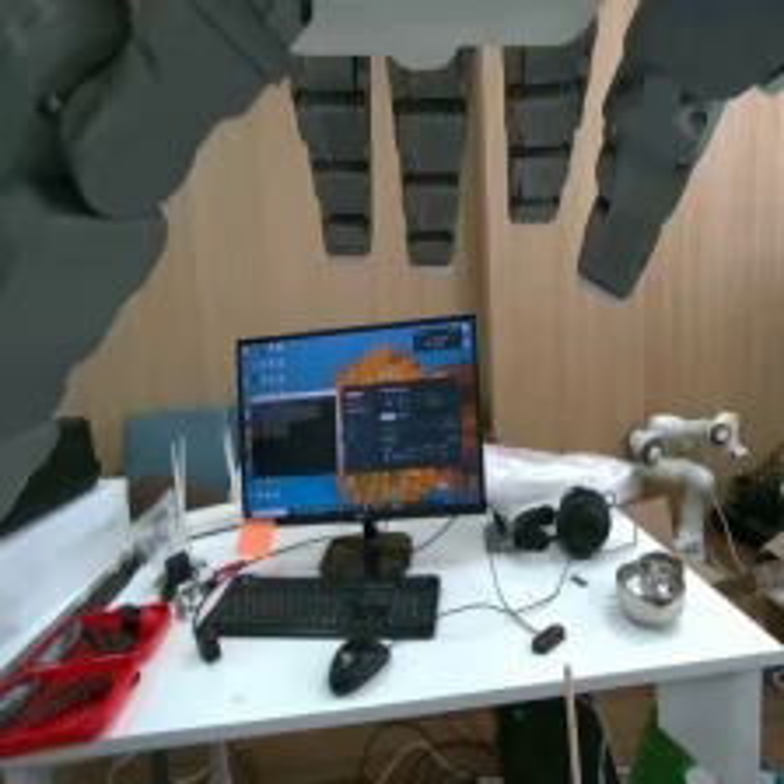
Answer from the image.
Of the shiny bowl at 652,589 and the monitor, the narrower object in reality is the shiny bowl.
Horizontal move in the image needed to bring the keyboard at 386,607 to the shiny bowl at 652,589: right.
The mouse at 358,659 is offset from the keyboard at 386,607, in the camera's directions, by 1.6 inches to the left, 0.4 inches down and 5.9 inches back.
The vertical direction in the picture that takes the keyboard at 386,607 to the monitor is up.
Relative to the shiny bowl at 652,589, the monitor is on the left in the image.
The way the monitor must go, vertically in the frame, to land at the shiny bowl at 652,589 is down.
